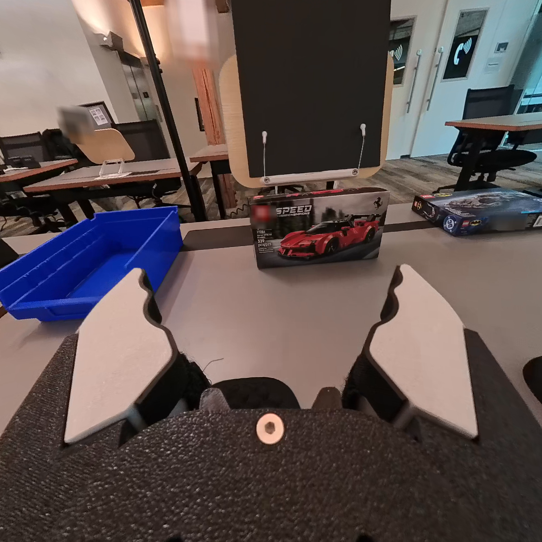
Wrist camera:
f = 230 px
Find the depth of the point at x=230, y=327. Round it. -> ~37 cm
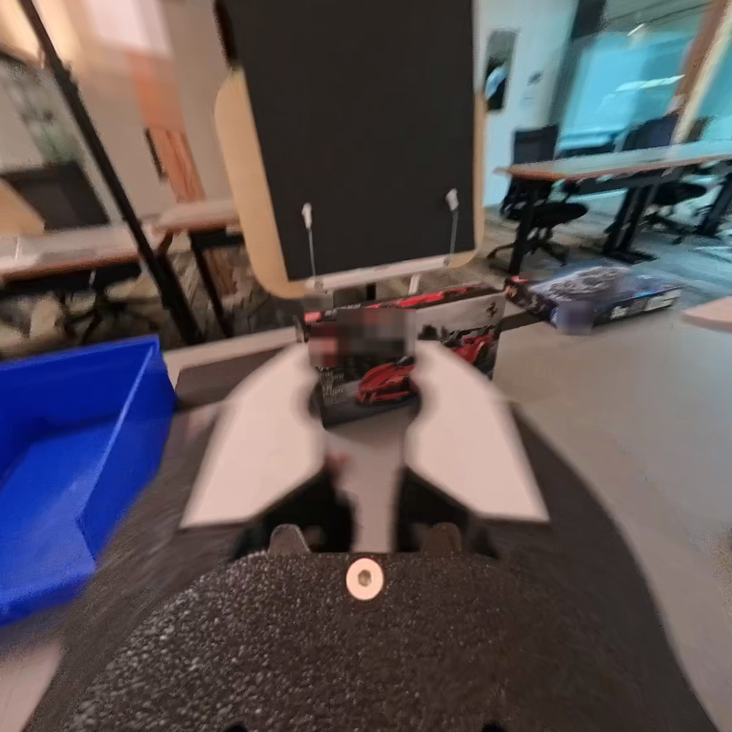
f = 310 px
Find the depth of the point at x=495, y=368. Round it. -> ~50 cm
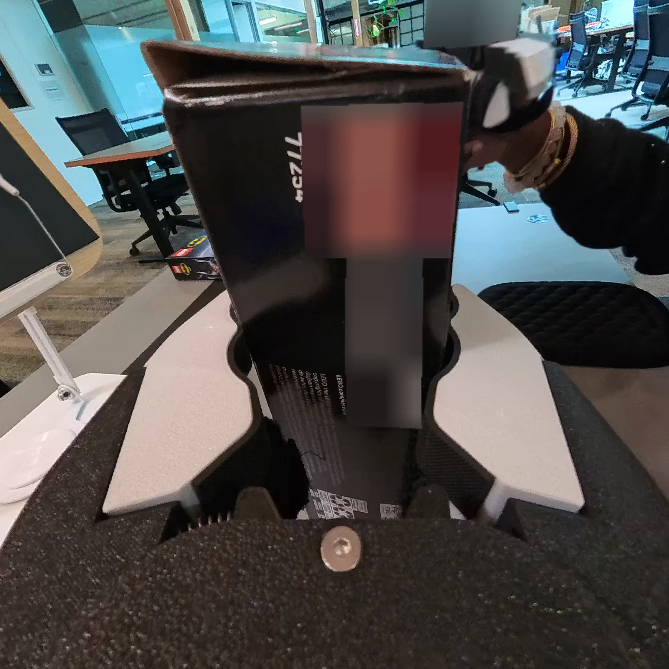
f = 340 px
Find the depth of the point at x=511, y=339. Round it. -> ~10 cm
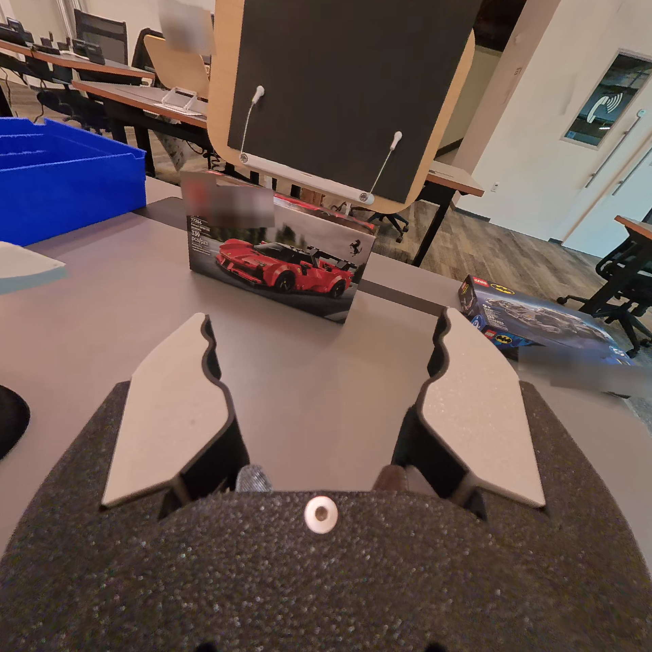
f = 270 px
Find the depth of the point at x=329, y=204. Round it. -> ~322 cm
